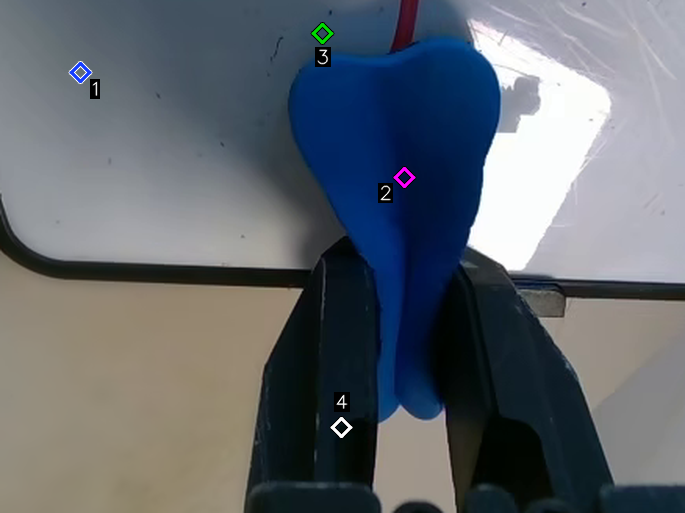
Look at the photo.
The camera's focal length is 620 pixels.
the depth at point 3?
10.7 centimeters
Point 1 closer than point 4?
no
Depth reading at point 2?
10.3 centimeters
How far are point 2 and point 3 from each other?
3.0 centimeters
